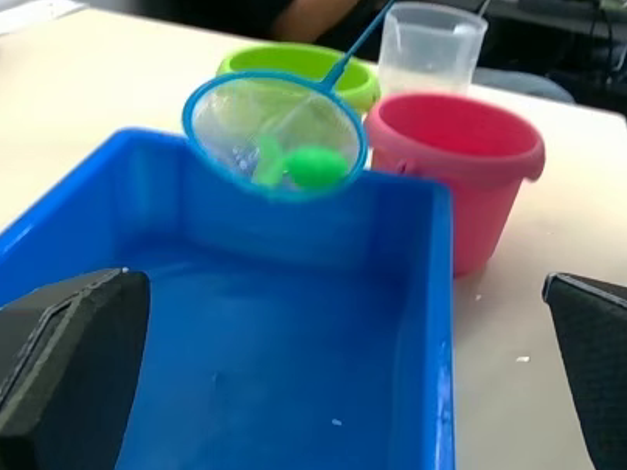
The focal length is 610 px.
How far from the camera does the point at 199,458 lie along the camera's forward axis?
0.798 feet

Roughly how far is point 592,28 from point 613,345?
1240 mm

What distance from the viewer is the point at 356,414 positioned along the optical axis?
269 millimetres

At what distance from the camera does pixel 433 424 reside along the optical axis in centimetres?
18.4

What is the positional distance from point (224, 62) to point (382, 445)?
0.903ft

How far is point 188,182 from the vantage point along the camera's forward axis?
345mm

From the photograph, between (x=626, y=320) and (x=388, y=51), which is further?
(x=388, y=51)

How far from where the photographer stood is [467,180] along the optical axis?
0.33 metres

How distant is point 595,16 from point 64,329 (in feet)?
4.17

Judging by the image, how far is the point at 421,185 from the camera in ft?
1.04

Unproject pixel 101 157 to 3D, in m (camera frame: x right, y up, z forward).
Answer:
(-0.110, 0.040, 0.319)

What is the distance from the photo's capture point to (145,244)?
359 millimetres

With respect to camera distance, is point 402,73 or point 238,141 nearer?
point 238,141

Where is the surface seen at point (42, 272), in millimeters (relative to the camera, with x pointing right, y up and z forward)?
(-120, -17, 273)

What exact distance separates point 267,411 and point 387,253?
116 millimetres

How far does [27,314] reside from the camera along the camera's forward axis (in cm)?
7.3

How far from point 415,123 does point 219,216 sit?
0.478 ft

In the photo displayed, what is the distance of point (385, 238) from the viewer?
1.099 ft

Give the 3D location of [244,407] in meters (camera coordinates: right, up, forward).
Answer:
(-0.031, -0.076, 0.268)

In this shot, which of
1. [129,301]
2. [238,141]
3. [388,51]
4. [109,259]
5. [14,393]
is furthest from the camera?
[388,51]

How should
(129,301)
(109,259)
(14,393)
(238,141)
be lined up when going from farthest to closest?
(109,259)
(238,141)
(129,301)
(14,393)

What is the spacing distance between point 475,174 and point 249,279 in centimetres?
13.8

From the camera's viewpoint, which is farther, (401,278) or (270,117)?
(401,278)
